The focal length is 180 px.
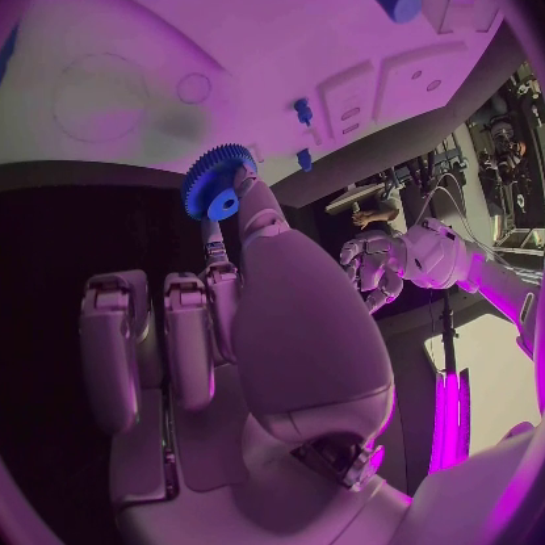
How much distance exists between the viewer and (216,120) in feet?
0.397

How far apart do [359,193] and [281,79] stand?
62.95 inches

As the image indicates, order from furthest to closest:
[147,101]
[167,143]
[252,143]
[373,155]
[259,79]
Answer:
1. [373,155]
2. [252,143]
3. [167,143]
4. [259,79]
5. [147,101]

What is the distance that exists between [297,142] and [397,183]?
127.1 centimetres

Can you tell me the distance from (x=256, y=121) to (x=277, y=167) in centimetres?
12.4

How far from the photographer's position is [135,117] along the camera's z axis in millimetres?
78

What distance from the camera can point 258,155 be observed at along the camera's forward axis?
0.675 feet

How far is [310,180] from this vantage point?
1.301 ft

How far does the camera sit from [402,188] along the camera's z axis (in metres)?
1.151

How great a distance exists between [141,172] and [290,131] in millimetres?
170

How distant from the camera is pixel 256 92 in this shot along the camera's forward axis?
0.109 metres

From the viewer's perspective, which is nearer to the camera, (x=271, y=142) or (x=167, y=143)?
(x=167, y=143)

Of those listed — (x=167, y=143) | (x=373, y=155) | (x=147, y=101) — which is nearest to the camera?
(x=147, y=101)

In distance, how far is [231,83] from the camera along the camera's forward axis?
0.093 m

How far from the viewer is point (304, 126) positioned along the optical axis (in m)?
0.177

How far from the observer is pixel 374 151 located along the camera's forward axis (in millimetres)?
326

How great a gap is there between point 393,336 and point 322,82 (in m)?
2.861

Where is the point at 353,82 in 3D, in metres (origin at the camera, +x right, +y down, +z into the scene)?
(0.076, -0.132, 0.111)

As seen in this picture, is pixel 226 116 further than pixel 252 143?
No

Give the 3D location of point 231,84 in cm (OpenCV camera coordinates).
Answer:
(-2.7, -10.6, 9.4)

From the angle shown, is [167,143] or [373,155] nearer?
[167,143]

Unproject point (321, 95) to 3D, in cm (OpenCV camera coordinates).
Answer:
(4.9, -13.3, 13.1)

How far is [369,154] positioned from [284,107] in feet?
0.996
